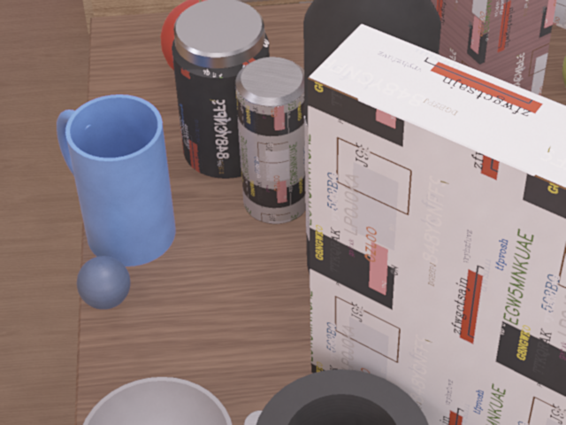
Q1. will need to grip the ball, how wide is it
[inches] Number only.
A1. 1.5

Q2. Does the mug located at 121,185 measure wider than 2 in across? Write 1 for yes and 0 for no.
A2. 1

Q3. I need the length of the mug located at 121,185. [inches] Number only.
A3. 5.2

Q4. how far away is the ball from the camera in this shot
[inches] Number only.
A4. 36.6

